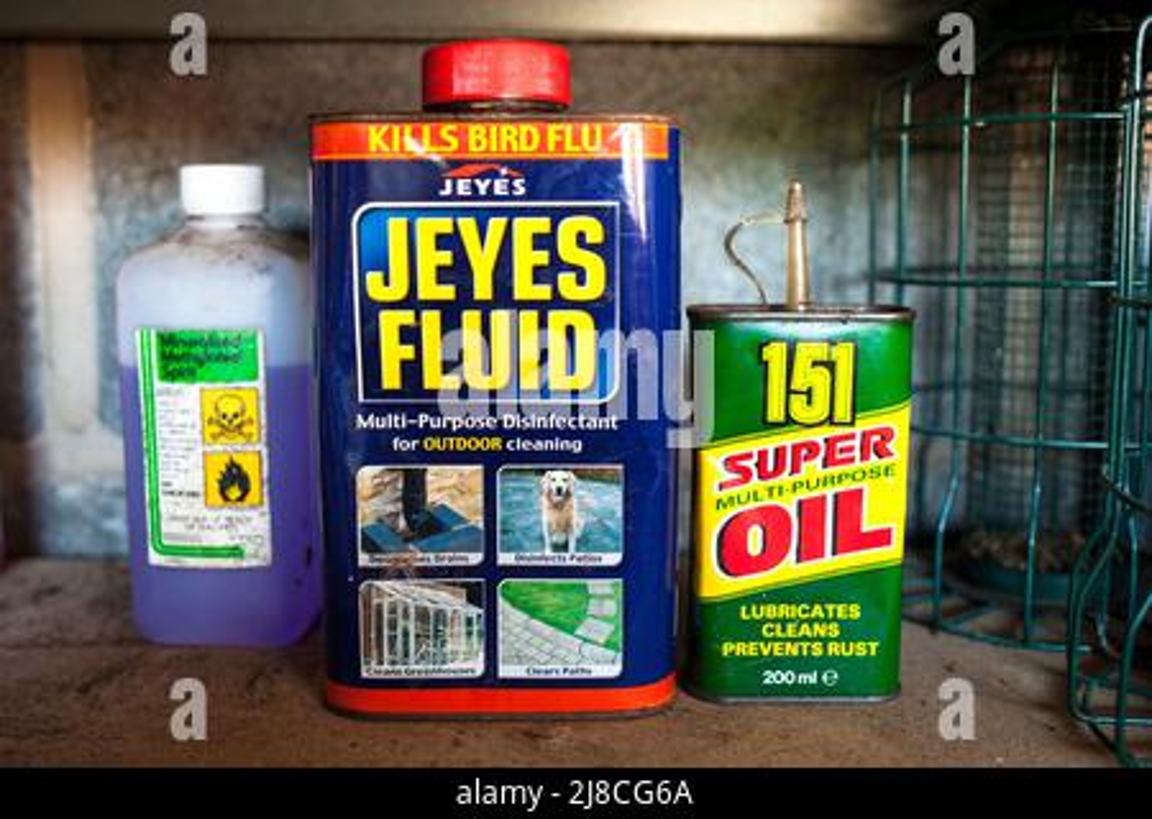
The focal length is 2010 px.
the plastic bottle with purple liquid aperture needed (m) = 0.062
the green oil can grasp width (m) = 0.063
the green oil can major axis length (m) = 0.157
